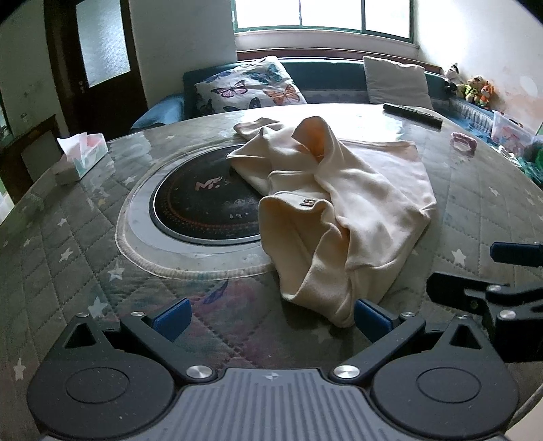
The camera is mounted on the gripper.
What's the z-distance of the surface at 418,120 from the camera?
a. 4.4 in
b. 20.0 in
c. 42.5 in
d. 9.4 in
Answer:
b
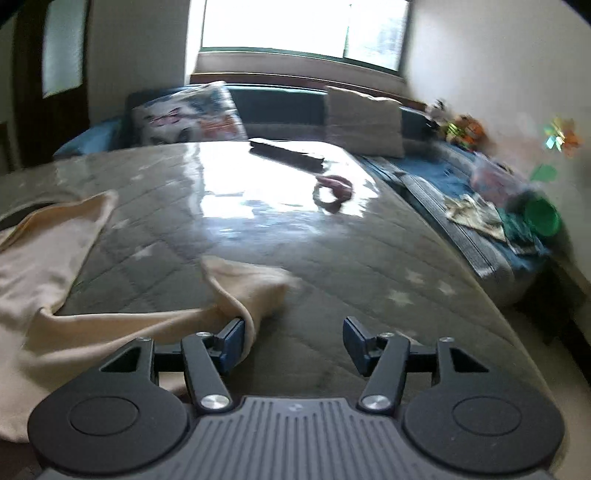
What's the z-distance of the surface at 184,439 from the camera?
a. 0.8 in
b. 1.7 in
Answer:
b
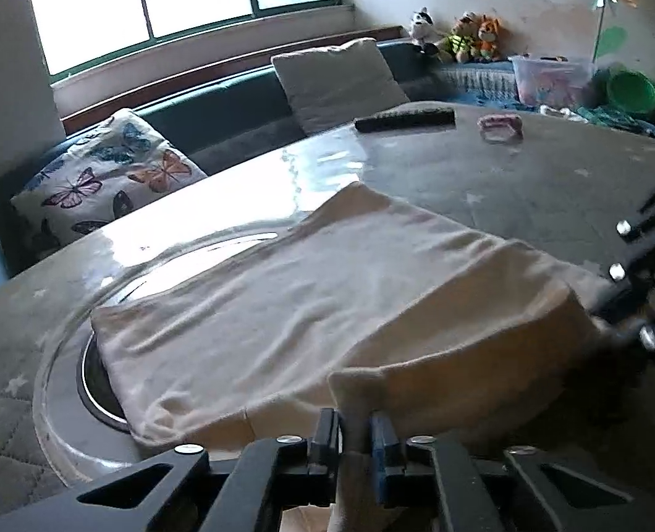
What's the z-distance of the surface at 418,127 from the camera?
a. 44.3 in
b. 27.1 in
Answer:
b
